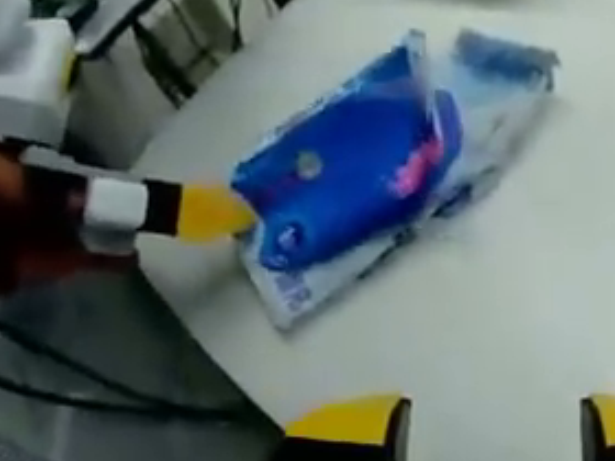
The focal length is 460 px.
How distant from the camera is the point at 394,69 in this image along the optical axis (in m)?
0.240

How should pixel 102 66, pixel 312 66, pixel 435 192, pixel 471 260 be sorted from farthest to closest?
pixel 102 66, pixel 312 66, pixel 435 192, pixel 471 260

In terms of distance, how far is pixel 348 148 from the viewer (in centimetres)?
25.0

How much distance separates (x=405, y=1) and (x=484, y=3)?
9.4 cm

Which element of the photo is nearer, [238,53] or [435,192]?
[435,192]

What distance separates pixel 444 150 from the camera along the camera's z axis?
24.4cm

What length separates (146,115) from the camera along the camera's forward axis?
1.463 meters

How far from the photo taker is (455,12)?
35.2 centimetres

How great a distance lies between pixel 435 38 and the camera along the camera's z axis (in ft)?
1.122

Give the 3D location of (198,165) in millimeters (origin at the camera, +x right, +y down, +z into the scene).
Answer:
(-104, -56, 427)

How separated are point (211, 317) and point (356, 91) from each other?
0.558 ft

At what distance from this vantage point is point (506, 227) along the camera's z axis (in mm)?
215

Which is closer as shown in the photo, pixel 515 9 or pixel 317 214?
pixel 317 214

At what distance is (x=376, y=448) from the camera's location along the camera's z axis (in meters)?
0.089

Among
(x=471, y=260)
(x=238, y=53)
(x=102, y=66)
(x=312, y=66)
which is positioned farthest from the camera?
(x=102, y=66)

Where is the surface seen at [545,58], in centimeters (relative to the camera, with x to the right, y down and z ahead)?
(12.6, -9.5, 21.7)

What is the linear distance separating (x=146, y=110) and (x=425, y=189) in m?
1.411

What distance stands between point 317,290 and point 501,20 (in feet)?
0.816

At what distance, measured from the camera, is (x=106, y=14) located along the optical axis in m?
0.543

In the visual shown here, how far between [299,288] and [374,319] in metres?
0.048

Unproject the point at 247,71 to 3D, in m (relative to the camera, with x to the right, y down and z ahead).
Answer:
(-0.075, -0.170, 0.497)

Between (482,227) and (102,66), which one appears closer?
(482,227)

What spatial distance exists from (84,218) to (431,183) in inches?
7.08
